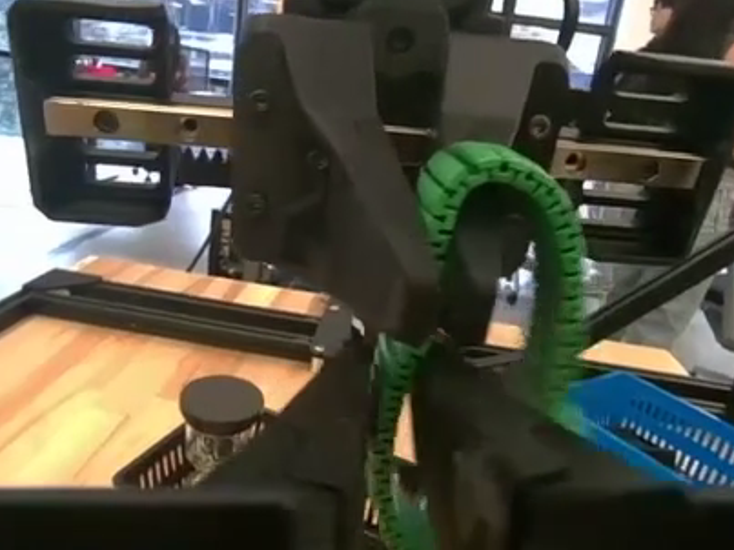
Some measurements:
Input: From the camera's point of view, is the spot at 705,263 more than 800mm away? Reply YES or NO.
Output: NO
Input: Depth difference? the spot at 725,244 vs. the spot at 365,425. Use mm. Leave out the unit.
Output: 448
Input: What's the depth of the green strap seen at 394,407 in this frame? Use mm. Leave out the unit.
Output: 99
